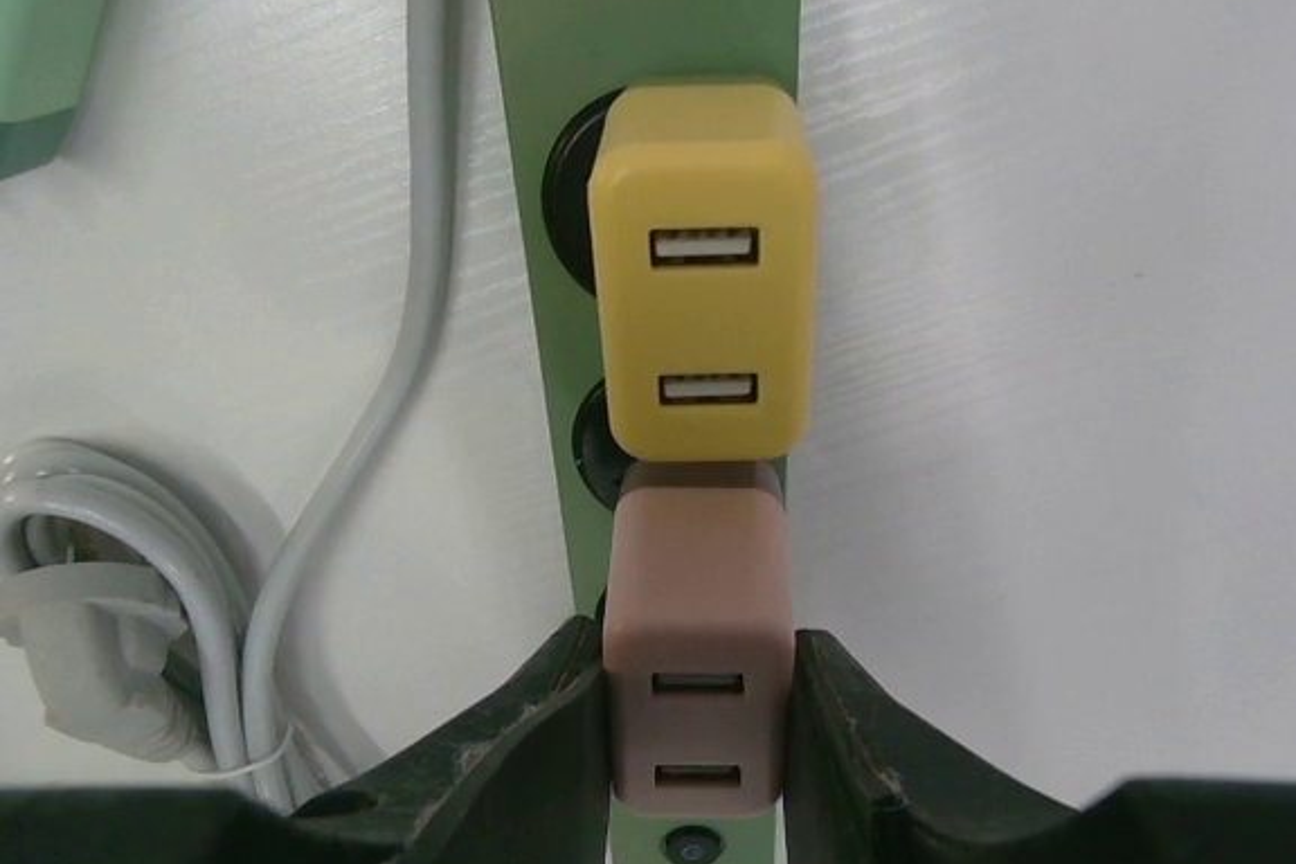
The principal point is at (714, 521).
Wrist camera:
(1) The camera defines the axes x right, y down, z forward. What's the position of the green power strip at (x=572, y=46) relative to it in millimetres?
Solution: (-21, -69, 128)
